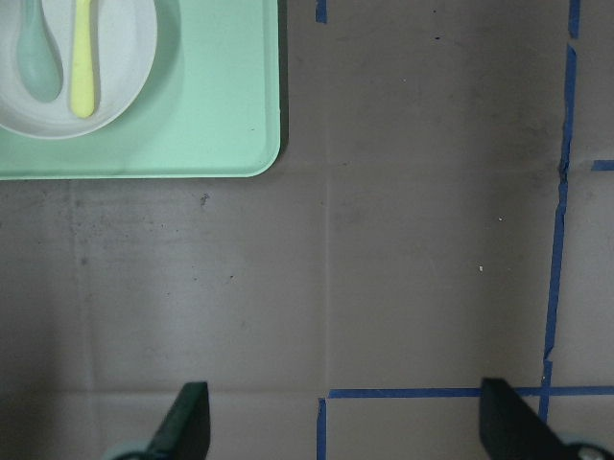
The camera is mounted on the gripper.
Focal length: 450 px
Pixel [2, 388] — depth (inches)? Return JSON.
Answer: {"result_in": 18.3}
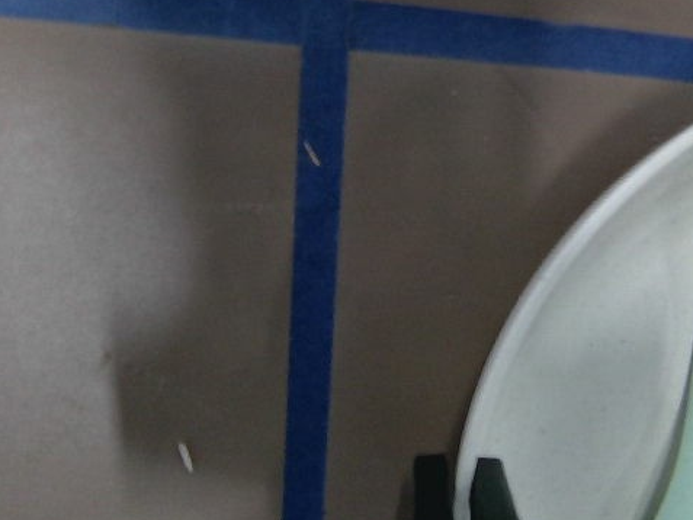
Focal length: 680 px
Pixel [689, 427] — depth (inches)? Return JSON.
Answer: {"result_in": 7.2}
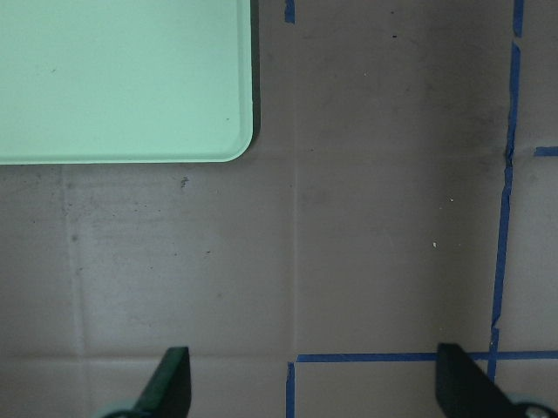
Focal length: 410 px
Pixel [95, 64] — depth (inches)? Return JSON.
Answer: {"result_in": 16.3}
